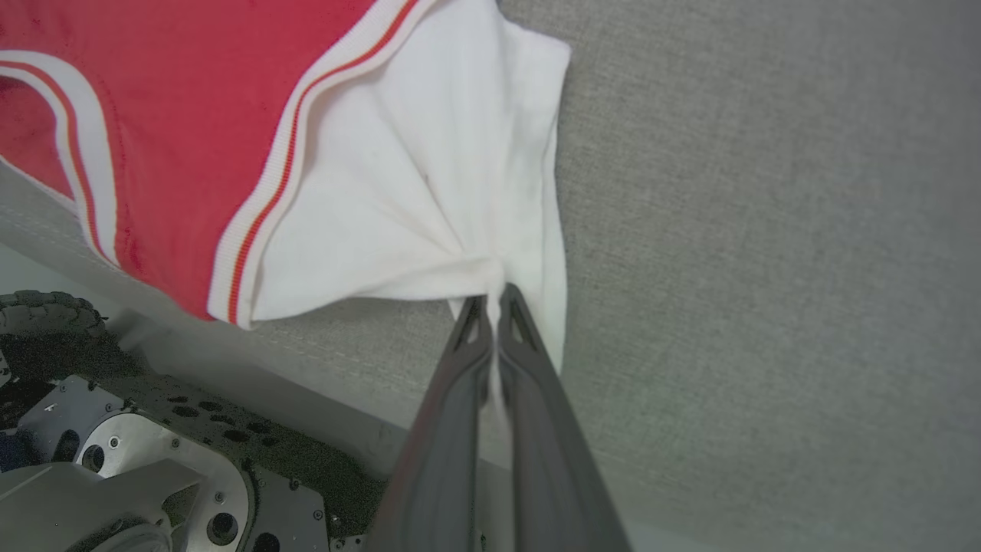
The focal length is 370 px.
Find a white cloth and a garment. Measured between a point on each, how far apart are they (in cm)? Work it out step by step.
White cloth: at (420, 221), depth ~ 13.6 cm
Garment: at (294, 154), depth ~ 14.5 cm
Gap in the image plane ~ 5.8 cm
Depth gap = 14.5 - 13.6 = 0.9 cm
Straight-line distance = sqrt(gap in the image plane**2 + depth gap**2) = sqrt(5.8**2 + 0.9**2) = 5.9 cm
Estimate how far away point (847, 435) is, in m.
0.14
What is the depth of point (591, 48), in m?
0.14
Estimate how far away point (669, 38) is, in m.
0.14
